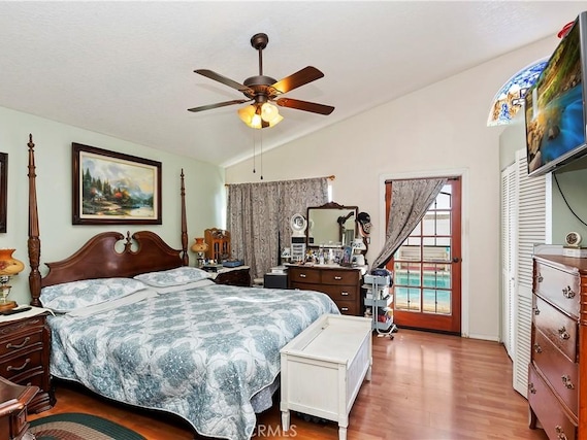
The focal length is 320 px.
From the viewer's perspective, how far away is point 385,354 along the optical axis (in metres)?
3.51

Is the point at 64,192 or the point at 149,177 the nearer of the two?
the point at 64,192

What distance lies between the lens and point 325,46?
278 centimetres

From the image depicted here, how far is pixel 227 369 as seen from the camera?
1820mm

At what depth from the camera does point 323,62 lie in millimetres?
3020

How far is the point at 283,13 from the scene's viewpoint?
2.29 m

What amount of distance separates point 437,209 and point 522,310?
1.86 metres

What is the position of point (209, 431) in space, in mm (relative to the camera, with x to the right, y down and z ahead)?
(-478, 1207, 1821)

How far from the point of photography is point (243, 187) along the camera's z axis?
526 cm

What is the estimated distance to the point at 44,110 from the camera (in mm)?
2837

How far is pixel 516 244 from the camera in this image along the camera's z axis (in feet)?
9.35

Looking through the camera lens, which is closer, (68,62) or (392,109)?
(68,62)

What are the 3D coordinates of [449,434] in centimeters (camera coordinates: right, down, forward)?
(103, 142, 217)

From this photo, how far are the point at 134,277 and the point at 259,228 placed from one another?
6.79 ft

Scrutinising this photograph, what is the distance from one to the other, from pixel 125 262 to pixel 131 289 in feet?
1.82

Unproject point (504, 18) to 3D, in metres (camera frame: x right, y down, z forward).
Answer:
(1.87, -1.80, 2.94)

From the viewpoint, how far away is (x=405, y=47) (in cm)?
309

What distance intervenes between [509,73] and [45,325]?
531cm

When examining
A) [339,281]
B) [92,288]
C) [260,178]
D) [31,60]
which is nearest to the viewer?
[31,60]

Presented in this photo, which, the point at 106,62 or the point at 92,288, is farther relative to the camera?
the point at 92,288

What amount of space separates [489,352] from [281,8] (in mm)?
3929

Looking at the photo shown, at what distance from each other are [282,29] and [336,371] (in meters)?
2.47

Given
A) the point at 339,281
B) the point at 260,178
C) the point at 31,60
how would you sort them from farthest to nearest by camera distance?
1. the point at 260,178
2. the point at 339,281
3. the point at 31,60
